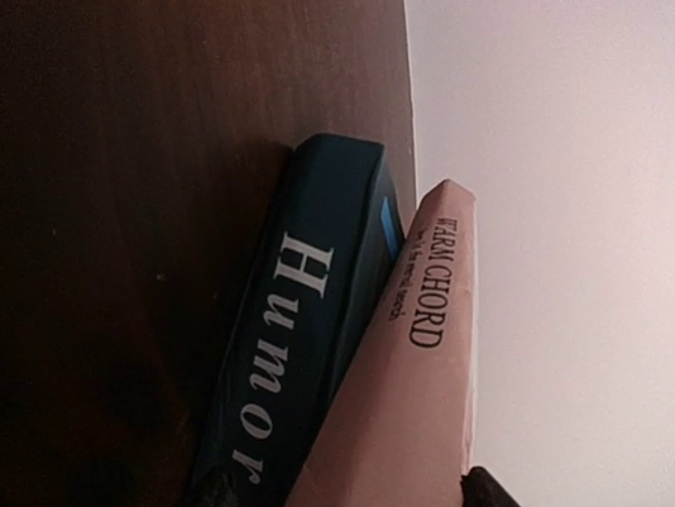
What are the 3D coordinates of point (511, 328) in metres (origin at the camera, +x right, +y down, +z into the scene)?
(0.262, 0.111, 0.599)

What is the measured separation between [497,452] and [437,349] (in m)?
0.800

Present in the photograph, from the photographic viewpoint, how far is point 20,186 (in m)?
0.062

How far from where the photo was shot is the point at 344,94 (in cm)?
23.9

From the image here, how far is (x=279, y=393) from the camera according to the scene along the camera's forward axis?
121mm

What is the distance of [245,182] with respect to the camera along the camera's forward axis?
5.58 inches

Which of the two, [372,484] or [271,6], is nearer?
[372,484]

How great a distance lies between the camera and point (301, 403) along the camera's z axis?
12.0 centimetres

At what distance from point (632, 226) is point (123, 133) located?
57.8 cm

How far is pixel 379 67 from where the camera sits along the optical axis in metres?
0.319

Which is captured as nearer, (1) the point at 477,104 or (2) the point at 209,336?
(2) the point at 209,336

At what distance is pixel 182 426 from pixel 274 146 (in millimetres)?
106

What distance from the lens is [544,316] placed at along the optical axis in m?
0.573

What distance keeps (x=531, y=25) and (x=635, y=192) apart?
0.799 feet

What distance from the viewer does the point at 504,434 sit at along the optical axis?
72.6 cm

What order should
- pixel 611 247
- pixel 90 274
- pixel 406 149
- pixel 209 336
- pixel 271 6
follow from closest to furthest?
pixel 90 274, pixel 209 336, pixel 271 6, pixel 406 149, pixel 611 247

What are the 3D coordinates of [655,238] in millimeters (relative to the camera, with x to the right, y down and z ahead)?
(427, -25, 462)

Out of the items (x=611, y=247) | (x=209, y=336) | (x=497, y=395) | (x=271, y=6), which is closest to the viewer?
(x=209, y=336)

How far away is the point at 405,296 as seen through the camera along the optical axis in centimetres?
14.2

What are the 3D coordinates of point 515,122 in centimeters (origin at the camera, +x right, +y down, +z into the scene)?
(20.6, -15.4, 45.1)

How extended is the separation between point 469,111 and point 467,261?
14.06 inches

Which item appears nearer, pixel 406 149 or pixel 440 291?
pixel 440 291

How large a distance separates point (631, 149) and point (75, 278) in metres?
0.550
